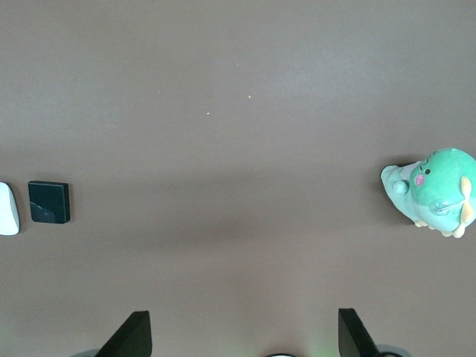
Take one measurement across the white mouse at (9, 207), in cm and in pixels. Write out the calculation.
True size ≈ 9.7 cm
Endpoints: (9, 188), (9, 234)
Apparent size = 234 − 188 = 46 px
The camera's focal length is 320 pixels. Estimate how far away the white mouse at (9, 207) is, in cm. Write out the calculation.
Depth = focal length × true size / apparent size = 320 × 9.7 / 46 = 67.5 cm
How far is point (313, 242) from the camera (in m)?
0.654
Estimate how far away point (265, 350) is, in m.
0.721
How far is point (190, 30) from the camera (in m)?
0.565
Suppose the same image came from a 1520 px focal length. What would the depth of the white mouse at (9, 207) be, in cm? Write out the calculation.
Depth = focal length × true size / apparent size = 1520 × 9.7 / 46 = 320.5 cm
